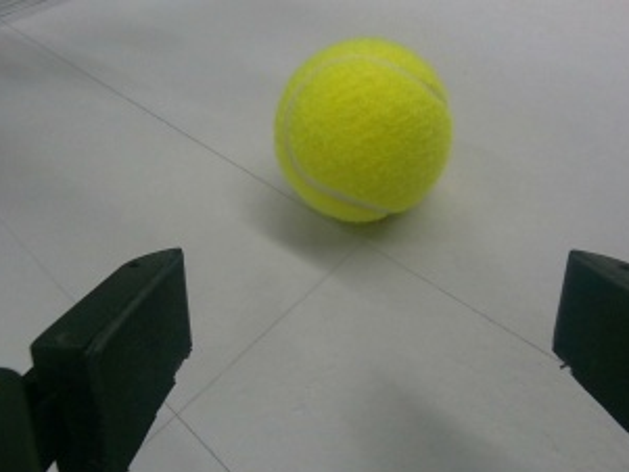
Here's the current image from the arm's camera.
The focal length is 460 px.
Input: How wide must the gripper open to fit around the tennis ball in cm? Don't use digits.
Output: Six centimetres
